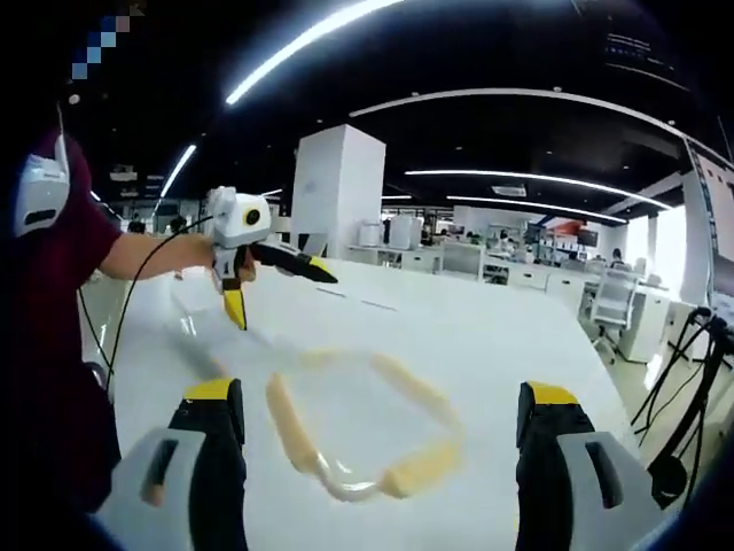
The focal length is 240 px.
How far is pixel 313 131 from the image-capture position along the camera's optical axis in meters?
3.508

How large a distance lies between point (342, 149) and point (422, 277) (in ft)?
9.550

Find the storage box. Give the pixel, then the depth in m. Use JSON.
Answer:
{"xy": [367, 429], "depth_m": 0.196}

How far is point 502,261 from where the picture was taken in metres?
2.509

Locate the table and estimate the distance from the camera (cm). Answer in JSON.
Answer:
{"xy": [517, 334], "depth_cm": 44.3}

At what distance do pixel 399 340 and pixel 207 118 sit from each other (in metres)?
4.399

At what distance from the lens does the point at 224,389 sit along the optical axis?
0.258 ft

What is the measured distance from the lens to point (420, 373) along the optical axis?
0.304 metres

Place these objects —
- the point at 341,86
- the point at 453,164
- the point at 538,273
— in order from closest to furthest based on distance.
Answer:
1. the point at 538,273
2. the point at 341,86
3. the point at 453,164

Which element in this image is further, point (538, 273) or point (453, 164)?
point (453, 164)

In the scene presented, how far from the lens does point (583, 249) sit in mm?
3851

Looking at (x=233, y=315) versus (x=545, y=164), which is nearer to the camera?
(x=233, y=315)

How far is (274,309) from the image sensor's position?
512 mm

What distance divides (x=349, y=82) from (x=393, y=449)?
3.308m

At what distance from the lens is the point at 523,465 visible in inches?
2.11

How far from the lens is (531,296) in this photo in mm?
808

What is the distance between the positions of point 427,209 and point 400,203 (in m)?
0.654

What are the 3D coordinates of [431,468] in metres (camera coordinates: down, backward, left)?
(0.153, -0.149, -0.041)

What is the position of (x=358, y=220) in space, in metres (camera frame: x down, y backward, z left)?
(-0.898, -3.620, 0.351)
